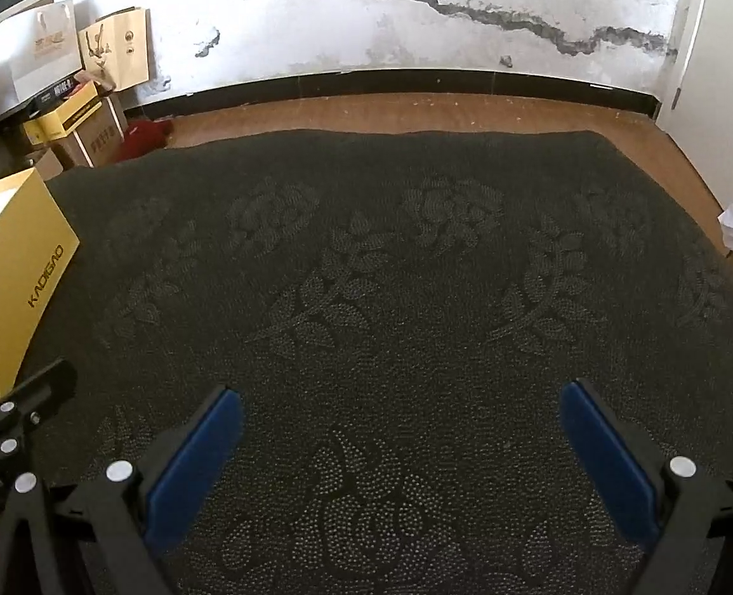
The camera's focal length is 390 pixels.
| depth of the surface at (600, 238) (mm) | 293 |
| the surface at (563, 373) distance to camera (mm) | 226 |
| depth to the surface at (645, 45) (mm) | 1050 |
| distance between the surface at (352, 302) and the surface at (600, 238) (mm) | 220 |
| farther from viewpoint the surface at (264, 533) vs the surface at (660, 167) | surface at (660, 167) |
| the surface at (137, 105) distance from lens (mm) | 1445 |
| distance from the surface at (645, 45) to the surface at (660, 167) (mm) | 593 |
